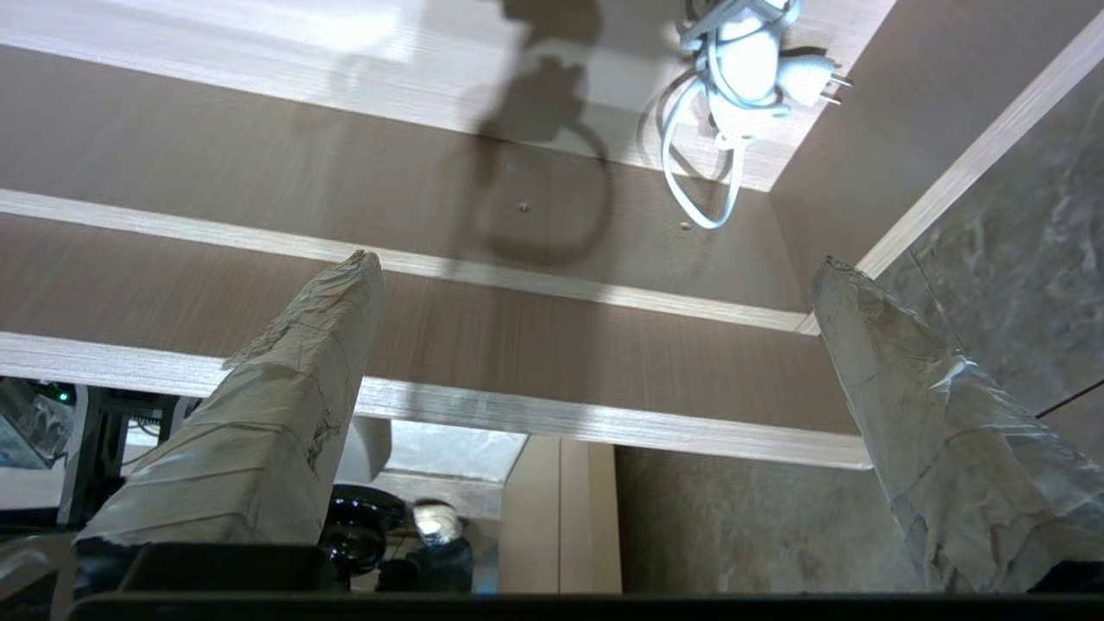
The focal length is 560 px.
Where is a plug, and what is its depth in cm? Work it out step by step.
Location: (806, 76)
Edge pixels: (815, 54), (815, 103)
Size in the image = 103 - 54 = 49 px
Physical size ~ 2.7 cm
Distance from the camera = focal length * physical size / size in the image = 560 * 2.7 / 49 = 30.9 cm
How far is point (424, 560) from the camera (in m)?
1.301
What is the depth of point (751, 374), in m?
0.338
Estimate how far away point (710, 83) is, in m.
0.326
